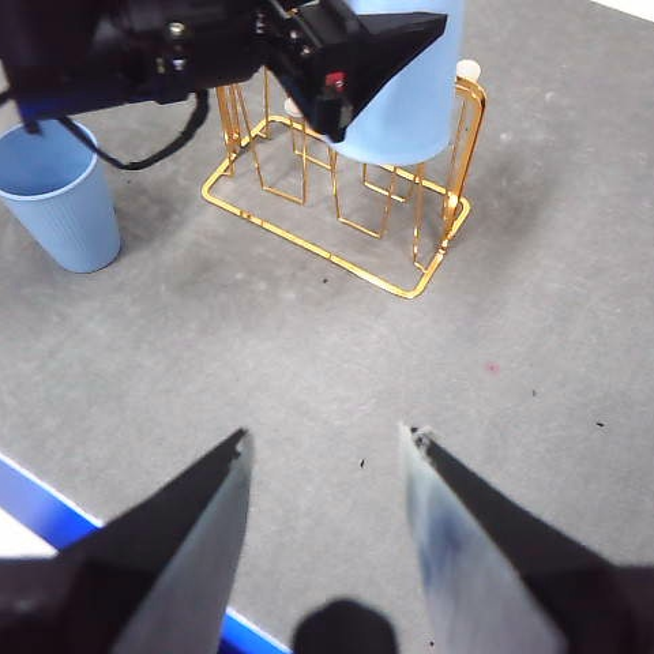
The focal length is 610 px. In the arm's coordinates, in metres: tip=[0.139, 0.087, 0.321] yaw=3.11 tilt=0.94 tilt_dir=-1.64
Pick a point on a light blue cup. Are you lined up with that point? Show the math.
Light blue cup: pixel (45, 176)
Spot straight below the gripper: (306, 626)
Offset right in the picture: about -0.219 m
Offset up in the picture: about 0.313 m
Picture right, in the arm's axes = (cos(yaw), sin(yaw)) = (cos(3.11), sin(3.11)) = (-1.000, 0.032)
Picture up, in the arm's axes = (-sin(yaw), cos(yaw)) = (-0.032, -1.000)
Move = offset right * picture right + offset up * picture up = -0.219 * (-1.000, 0.032) + 0.313 * (-0.032, -1.000) = (0.209, -0.320) m
Goal = tip + move = (0.139, 0.087) + (0.209, -0.320) = (0.348, -0.233) m
Length of the move = sqrt(0.209^2 + (-0.320)^2) = 0.382 m
Lined up (within 0.02 m)? 0.382 >= 0.02, so no
